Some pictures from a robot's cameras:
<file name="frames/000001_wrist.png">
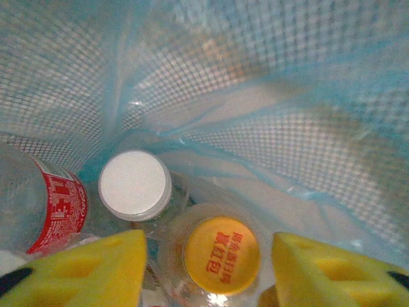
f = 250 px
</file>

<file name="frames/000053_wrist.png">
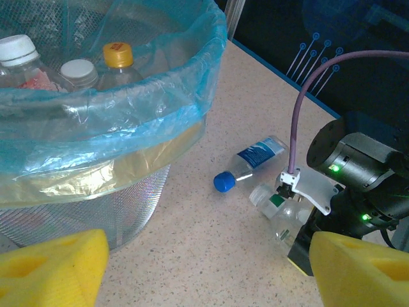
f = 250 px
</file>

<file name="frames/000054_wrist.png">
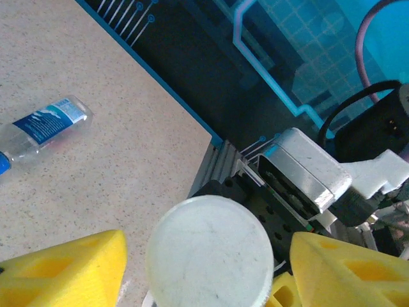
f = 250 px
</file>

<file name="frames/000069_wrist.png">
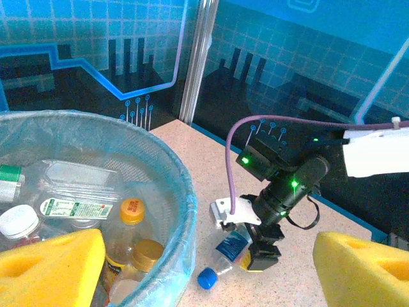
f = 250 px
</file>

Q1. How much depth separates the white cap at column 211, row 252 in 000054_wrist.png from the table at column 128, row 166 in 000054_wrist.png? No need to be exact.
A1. Subtracting the depth of the white cap at column 211, row 252 in 000054_wrist.png from that of the table at column 128, row 166 in 000054_wrist.png gives 37 centimeters.

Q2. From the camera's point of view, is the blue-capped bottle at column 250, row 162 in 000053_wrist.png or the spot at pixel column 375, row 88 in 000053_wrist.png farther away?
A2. From the camera's viewpoint, the farther of the spot at pixel column 375, row 88 in 000053_wrist.png and the blue-capped bottle at column 250, row 162 in 000053_wrist.png is the spot at pixel column 375, row 88 in 000053_wrist.png.

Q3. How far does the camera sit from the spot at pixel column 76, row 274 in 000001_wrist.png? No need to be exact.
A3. From where the picture was taken, the spot at pixel column 76, row 274 in 000001_wrist.png is about 7 centimeters away.

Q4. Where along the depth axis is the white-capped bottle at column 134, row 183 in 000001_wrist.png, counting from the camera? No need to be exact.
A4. The camera is separated from the white-capped bottle at column 134, row 183 in 000001_wrist.png by 14 centimeters.

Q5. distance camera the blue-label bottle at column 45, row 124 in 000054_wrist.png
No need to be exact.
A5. The depth of the blue-label bottle at column 45, row 124 in 000054_wrist.png is 32 centimeters.

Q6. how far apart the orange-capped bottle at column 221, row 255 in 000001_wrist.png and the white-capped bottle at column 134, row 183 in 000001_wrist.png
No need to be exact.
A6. A string stretched from the orange-capped bottle at column 221, row 255 in 000001_wrist.png to the white-capped bottle at column 134, row 183 in 000001_wrist.png would measure 7 centimeters.

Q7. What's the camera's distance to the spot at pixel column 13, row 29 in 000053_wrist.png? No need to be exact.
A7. The spot at pixel column 13, row 29 in 000053_wrist.png appears at a camera distance of 27 centimeters.

